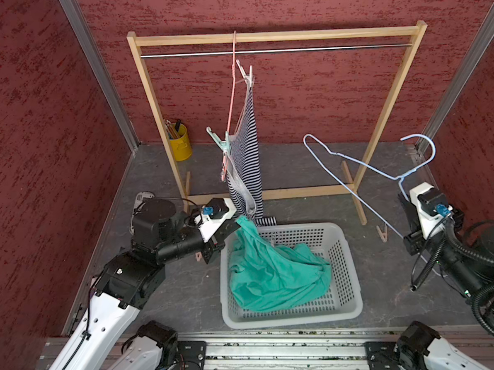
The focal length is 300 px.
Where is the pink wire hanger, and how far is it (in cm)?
(223, 168), 59.5 cm
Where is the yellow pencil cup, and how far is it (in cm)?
(182, 151), 112.3 cm
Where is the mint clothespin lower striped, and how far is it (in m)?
(225, 145), 0.607 m
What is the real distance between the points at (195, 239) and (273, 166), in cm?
62.9
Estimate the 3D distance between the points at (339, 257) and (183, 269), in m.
0.46
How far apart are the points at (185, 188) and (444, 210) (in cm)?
83.5
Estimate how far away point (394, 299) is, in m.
0.85
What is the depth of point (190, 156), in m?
1.19
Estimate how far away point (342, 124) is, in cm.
118.4
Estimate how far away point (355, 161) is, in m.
0.61
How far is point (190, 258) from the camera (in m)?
0.92
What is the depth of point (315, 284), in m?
0.82
